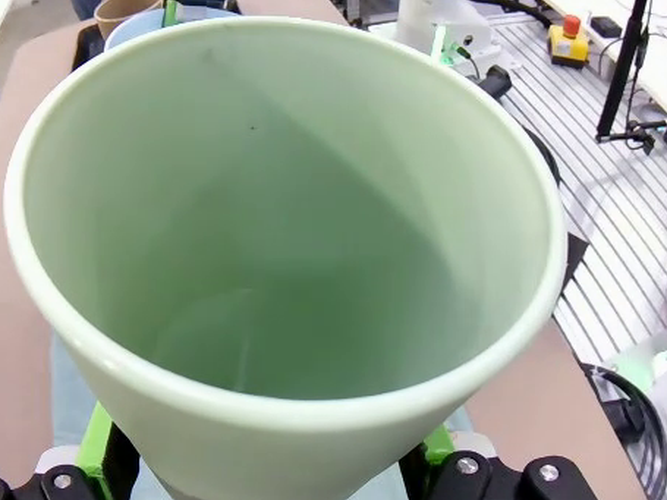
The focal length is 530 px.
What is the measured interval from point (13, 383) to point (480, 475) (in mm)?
481

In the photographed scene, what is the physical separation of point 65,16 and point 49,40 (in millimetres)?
2457

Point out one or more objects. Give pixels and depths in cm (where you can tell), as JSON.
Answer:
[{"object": "red stop button", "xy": [569, 31], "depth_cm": 96.1}, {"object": "pale green cup", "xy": [283, 247]}]

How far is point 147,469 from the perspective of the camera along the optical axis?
0.379 metres

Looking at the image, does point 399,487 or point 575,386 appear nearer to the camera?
point 399,487

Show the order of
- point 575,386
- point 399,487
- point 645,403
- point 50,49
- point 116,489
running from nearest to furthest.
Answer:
point 116,489 < point 399,487 < point 575,386 < point 645,403 < point 50,49

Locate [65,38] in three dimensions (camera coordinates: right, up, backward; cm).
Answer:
(-50.5, 40.3, -86.6)

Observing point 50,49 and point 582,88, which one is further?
point 582,88

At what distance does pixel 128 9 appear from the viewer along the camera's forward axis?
0.592 m

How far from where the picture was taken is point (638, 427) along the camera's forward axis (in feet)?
1.629

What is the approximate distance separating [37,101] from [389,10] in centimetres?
221.8

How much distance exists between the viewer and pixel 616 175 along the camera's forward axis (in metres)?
0.796

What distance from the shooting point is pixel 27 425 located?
1.339 ft

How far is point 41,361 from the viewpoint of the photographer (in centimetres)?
45.0

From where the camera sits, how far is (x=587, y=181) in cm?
78.7

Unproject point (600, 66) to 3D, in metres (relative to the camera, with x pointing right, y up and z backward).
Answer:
(0.561, 0.378, -0.972)

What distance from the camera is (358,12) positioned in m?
2.353

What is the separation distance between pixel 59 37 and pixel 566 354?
3.246 ft
